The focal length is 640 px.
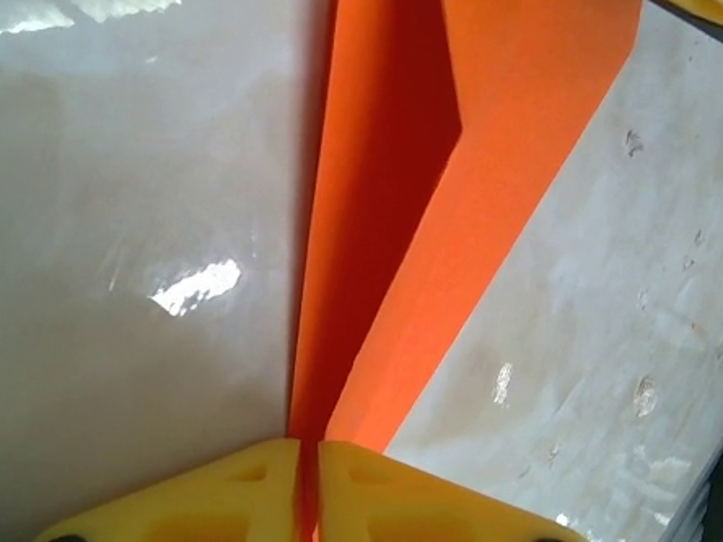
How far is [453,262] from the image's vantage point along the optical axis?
4.51 inches

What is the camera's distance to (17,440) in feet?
0.206

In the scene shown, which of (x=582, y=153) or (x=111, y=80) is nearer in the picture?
(x=111, y=80)

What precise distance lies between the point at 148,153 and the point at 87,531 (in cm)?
3.9

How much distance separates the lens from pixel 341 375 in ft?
0.324

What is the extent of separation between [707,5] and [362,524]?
0.299 feet

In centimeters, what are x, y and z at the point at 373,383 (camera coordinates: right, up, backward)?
(0.2, -1.8, -10.6)

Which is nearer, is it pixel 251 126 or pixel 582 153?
pixel 251 126

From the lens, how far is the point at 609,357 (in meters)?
0.190

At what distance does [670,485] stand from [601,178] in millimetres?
188

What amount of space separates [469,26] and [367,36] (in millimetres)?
23

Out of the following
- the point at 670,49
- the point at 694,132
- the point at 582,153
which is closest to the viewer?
the point at 582,153

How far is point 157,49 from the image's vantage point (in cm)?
6.3

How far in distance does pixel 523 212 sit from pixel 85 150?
91mm

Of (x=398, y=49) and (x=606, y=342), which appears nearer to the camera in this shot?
(x=398, y=49)

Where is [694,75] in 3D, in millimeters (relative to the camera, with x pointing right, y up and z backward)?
(93, 55, -184)

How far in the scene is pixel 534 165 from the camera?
0.127m

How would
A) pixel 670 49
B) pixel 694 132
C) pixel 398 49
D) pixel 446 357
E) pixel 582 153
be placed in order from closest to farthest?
pixel 398 49, pixel 446 357, pixel 582 153, pixel 670 49, pixel 694 132

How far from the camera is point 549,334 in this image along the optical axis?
155 mm

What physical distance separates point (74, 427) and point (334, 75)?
0.052 metres

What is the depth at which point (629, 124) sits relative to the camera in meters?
0.159

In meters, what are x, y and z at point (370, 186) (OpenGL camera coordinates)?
(0.001, 0.012, -0.092)

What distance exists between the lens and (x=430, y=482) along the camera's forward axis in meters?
0.079
